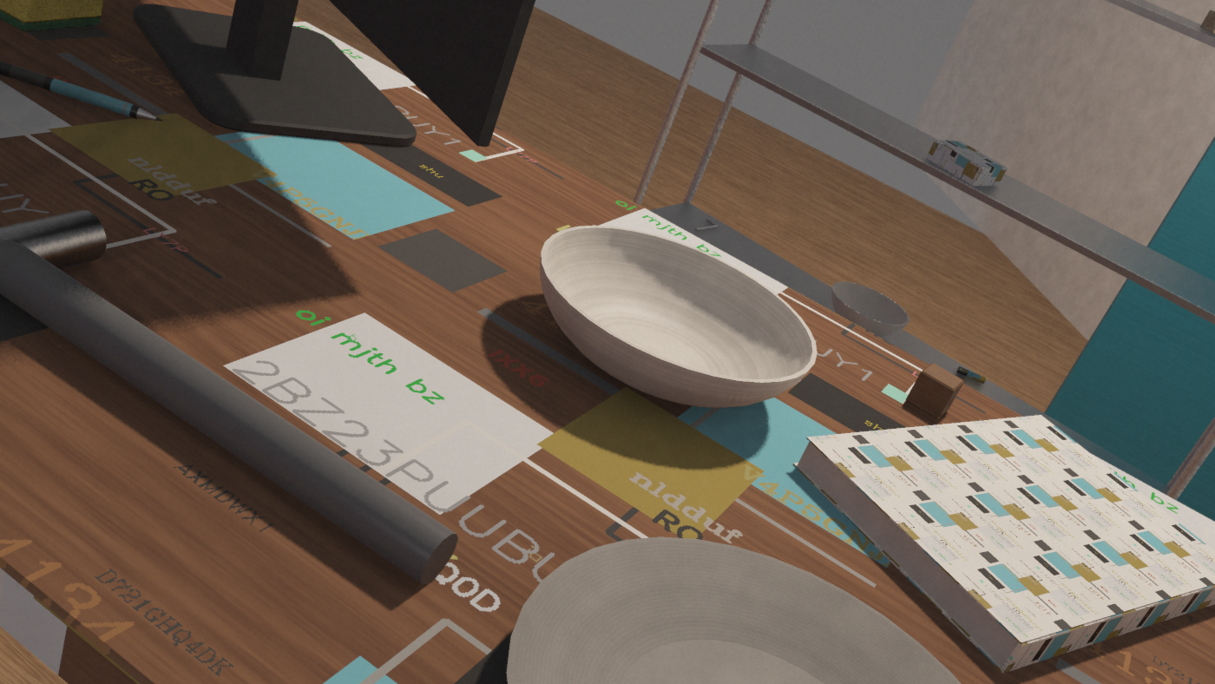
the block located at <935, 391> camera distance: 81.6 cm
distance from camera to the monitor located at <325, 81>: 95.0 cm
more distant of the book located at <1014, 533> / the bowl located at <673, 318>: the bowl
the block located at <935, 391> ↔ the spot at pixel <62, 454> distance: 55.7 cm
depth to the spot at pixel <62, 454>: 49.0 cm
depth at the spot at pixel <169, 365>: 52.8 cm
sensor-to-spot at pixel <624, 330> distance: 76.3 cm
